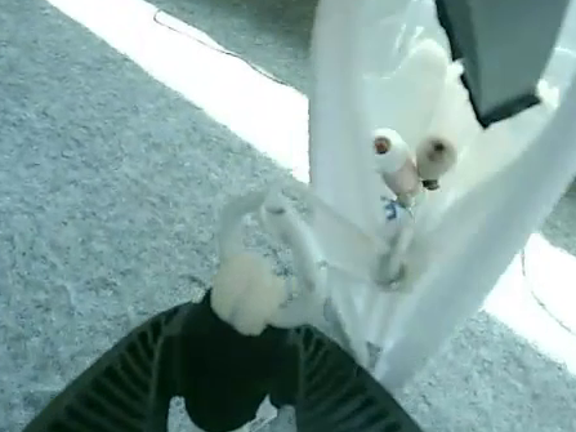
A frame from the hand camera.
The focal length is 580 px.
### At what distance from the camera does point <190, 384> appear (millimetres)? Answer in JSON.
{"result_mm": 116}

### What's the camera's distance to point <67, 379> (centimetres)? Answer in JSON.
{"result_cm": 22.4}

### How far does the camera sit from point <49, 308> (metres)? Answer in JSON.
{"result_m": 0.245}

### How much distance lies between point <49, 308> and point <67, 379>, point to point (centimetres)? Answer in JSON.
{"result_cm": 3.6}

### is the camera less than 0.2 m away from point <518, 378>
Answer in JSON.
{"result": false}

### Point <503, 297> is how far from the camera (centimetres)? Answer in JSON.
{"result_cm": 30.1}

